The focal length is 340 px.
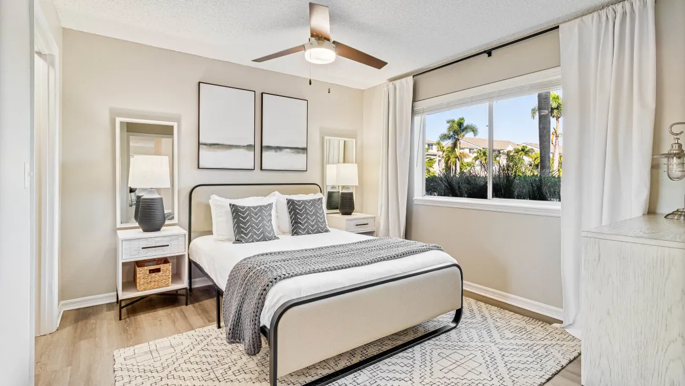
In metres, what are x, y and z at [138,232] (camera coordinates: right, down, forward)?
(-1.91, 0.37, 3.21)

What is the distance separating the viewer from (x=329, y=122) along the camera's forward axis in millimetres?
4746

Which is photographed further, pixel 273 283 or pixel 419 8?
pixel 419 8

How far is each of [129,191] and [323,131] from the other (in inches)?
95.1

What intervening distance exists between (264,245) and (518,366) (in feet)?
6.87

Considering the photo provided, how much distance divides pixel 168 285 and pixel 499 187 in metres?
3.46

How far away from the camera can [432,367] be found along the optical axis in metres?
2.23

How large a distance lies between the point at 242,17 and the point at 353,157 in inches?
100

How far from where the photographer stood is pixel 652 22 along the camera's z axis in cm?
237

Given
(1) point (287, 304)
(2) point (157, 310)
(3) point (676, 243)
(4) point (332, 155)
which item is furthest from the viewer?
(4) point (332, 155)

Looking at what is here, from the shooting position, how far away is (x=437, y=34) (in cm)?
312

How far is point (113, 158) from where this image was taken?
329 cm

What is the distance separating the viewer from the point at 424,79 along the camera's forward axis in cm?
420

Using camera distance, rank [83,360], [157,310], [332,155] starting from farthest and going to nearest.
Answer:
[332,155] → [157,310] → [83,360]

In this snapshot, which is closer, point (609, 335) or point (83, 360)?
point (609, 335)

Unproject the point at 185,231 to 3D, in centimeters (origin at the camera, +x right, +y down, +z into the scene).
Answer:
(-154, 37, 337)

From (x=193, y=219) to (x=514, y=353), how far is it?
3226 mm

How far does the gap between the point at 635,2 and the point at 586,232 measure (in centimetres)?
197

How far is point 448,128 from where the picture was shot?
416 cm

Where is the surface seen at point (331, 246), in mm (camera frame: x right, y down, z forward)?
(-91, 457, 2914)

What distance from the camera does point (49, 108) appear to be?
260 centimetres

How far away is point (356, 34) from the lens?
10.3 ft

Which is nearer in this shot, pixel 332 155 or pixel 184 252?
pixel 184 252
